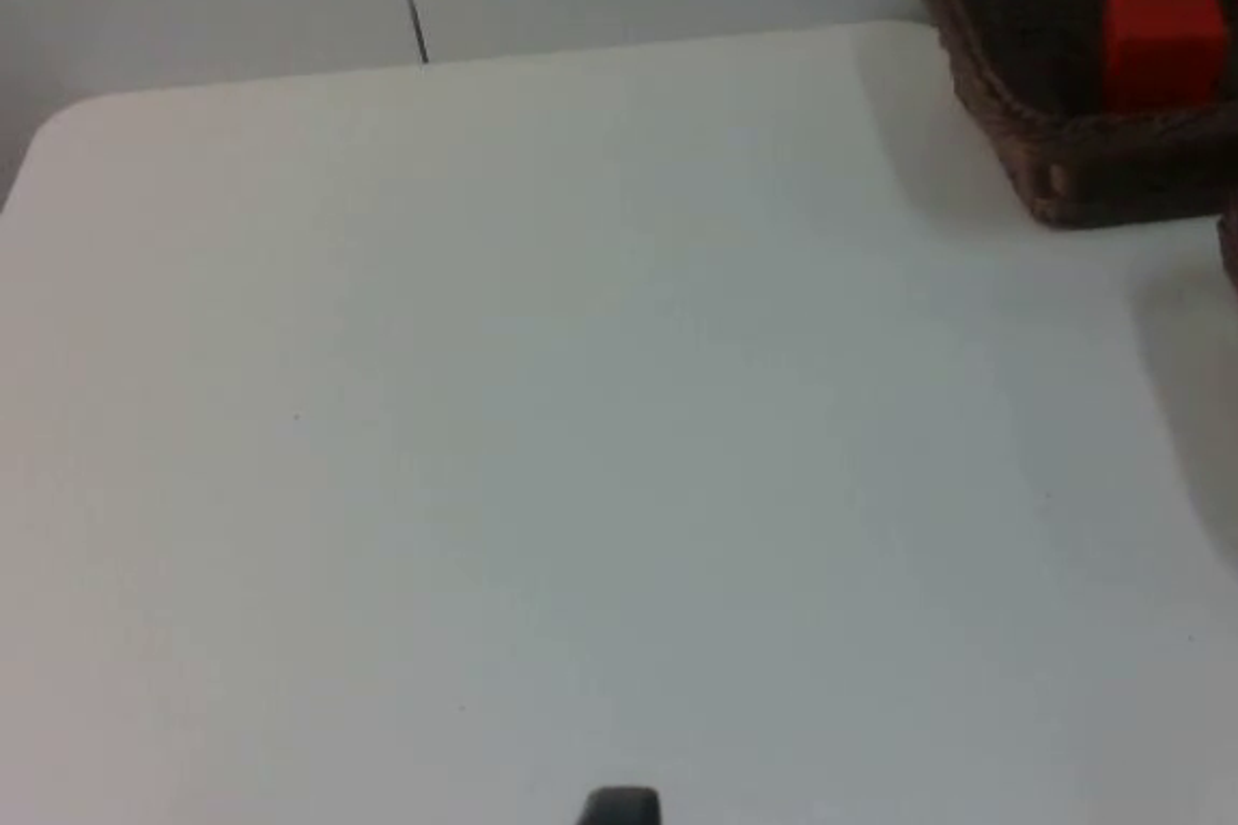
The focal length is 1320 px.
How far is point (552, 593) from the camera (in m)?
0.498
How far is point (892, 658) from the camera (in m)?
0.472
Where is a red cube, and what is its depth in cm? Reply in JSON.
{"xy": [1165, 24], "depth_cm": 60.4}
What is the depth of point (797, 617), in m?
0.486
